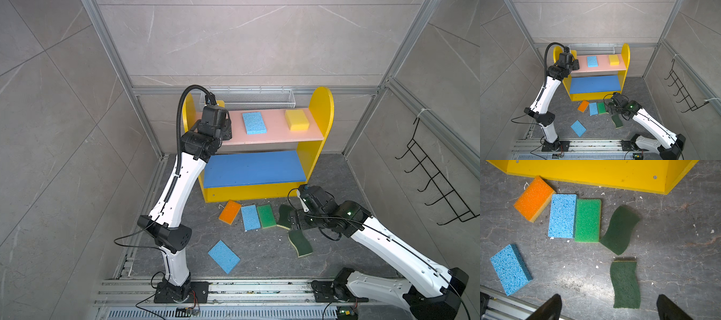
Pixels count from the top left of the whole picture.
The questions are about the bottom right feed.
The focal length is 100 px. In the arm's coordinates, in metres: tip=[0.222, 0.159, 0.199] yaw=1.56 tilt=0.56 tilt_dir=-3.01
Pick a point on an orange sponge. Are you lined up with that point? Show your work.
Orange sponge: pixel (533, 198)
Spot straight below the gripper: (614, 268)
Error right in the picture: about -0.238 m
Error up in the picture: about 0.189 m
Picture right, in the arm's axes = (cos(yaw), sin(yaw)) = (cos(1.56), sin(1.56)) = (0.011, 1.000)
Picture up, in the arm's axes = (-sin(yaw), cos(yaw)) = (-1.000, 0.011)
Move = error right * picture right + error up * picture up = -0.238 * (0.011, 1.000) + 0.189 * (-1.000, 0.011) = (-0.192, -0.236) m
Goal = tip + move = (0.222, 0.159) + (-0.192, -0.236) = (0.030, -0.077) m
Length of the move = sqrt((-0.192)^2 + (-0.236)^2) = 0.304 m
Lined up (within 0.02 m)? 0.304 >= 0.02, so no
